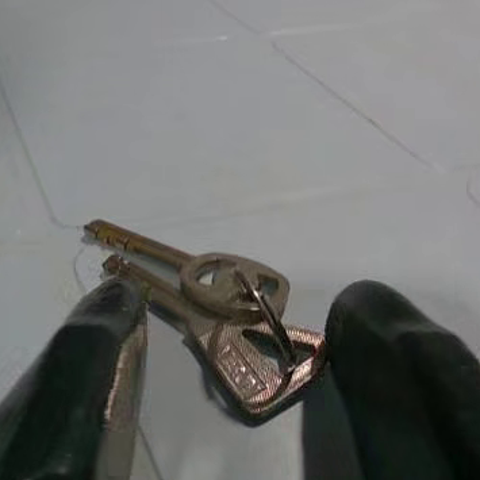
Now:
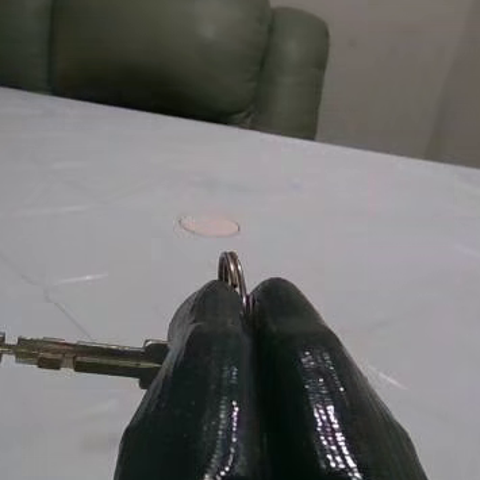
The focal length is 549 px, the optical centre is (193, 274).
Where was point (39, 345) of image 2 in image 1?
on the gripper
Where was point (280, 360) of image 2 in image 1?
on the gripper
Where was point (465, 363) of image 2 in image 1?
out of view
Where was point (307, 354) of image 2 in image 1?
on the gripper
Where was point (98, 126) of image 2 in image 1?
out of view
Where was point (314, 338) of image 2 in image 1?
on the gripper
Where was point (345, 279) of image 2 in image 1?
out of view
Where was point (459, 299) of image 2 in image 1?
out of view
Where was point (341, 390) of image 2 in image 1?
on the gripper
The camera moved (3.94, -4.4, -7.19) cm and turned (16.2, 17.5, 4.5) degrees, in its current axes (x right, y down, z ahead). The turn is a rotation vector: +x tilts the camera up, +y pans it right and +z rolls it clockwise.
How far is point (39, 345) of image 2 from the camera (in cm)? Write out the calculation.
In image 1: it moves with the camera, so can't triangulate
Estimated depth ≈ 12.1 cm
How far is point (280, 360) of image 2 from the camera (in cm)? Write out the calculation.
In image 1: it moves with the camera, so can't triangulate
Estimated depth ≈ 7.1 cm
